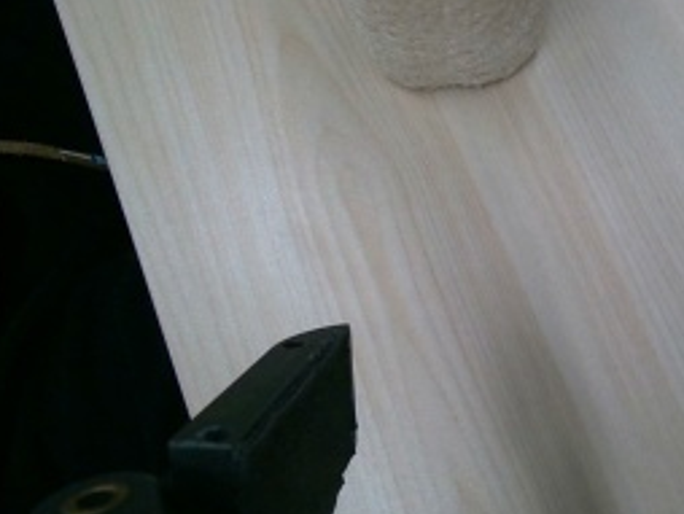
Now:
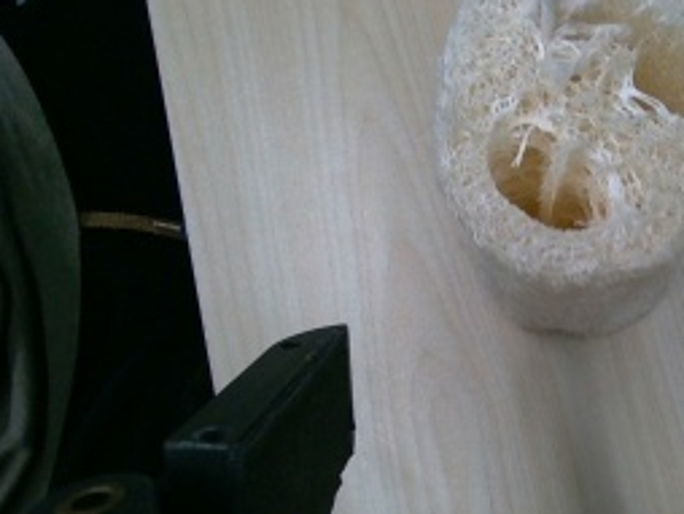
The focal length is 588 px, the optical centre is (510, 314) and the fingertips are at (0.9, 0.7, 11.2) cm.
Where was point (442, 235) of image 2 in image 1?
[326, 16]
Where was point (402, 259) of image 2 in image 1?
[292, 47]
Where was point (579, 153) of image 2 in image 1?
out of view
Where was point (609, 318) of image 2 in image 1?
[493, 60]
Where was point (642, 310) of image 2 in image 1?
[522, 50]
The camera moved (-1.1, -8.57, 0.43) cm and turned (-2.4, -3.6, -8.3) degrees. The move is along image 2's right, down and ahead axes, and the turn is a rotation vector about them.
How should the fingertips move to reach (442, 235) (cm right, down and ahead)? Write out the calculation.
Same point in image 1: (326, 16)
Lens distortion: small
Corrected for the turn = (326, 16) rotated by (2.4, 3.6, 8.3) degrees = (409, -32)
Parallax in y = -32 - 235 = -267 px
Pixels from centre = -32 - 314 = -346 px
Depth = (focal length × move down - pixels from centre × move ahead) / parallax = (588 × (-8.57) - (-346) × 0.43) / (-267) = (-5039.16 - (-148.78)) / (-267) = -4890.38 / (-267) = 18.3 cm
Right of the camera = (x - centre x) × depth / focal length = (442 - 510) × 18.3 / 588 = -2.1 cm
Down from the camera = (y - centre y) × depth / focal length = (235 - 314) × 18.3 / 588 = -2.5 cm
From the fingertips = (right, down, depth) - fingertips = (-2.1, -2.5, 18.3) - (0.9, 0.7, 11.2) = (-3.0, -3.2, 7.1) cm
Would the fingertips close on that exact spot? no
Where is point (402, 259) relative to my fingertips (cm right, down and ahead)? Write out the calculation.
Same point in image 1: (292, 47)
Lens distortion: small
Corrected for the turn = (292, 47) rotated by (2.4, 3.6, 8.3) degrees = (371, -4)
Parallax in y = -4 - 259 = -263 px
Pixels from centre = -4 - 314 = -318 px
Depth = (focal length × move down - pixels from centre × move ahead) / parallax = (588 × (-8.57) - (-318) × 0.43) / (-263) = (-5039.16 - (-136.74)) / (-263) = -4902.42 / (-263) = 18.6 cm
Right of the camera = (x - centre x) × depth / focal length = (402 - 510) × 18.6 / 588 = -3.4 cm
Down from the camera = (y - centre y) × depth / focal length = (259 - 314) × 18.6 / 588 = -1.7 cm
From the fingertips = (right, down, depth) - fingertips = (-3.4, -1.7, 18.6) - (0.9, 0.7, 11.2) = (-4.3, -2.4, 7.4) cm
Would the fingertips close on that exact spot? no
